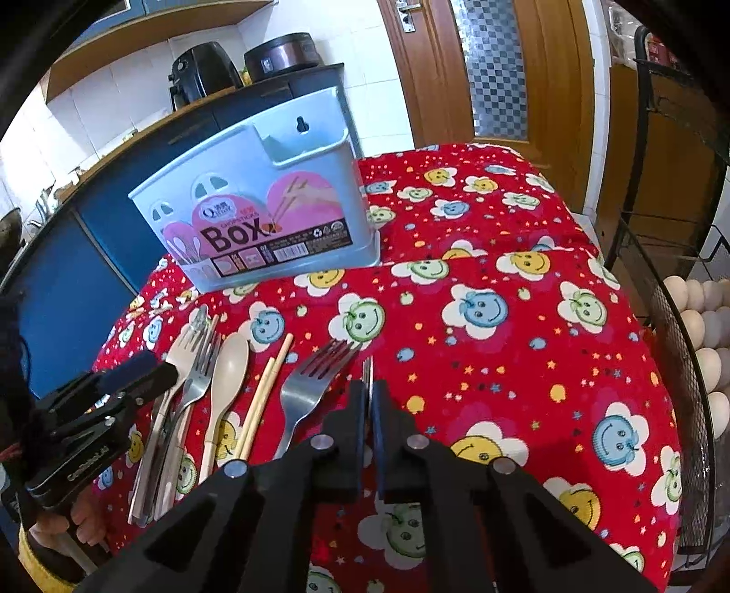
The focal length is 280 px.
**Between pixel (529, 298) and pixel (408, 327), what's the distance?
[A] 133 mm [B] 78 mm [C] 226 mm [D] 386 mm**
[B]

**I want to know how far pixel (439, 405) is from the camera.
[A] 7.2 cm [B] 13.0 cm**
[B]

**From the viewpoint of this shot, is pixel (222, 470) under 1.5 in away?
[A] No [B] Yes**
[A]

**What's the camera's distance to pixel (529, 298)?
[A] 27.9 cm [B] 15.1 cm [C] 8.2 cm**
[B]

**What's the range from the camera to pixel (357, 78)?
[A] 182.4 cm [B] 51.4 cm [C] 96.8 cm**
[C]

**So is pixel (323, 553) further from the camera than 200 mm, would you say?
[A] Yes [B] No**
[B]

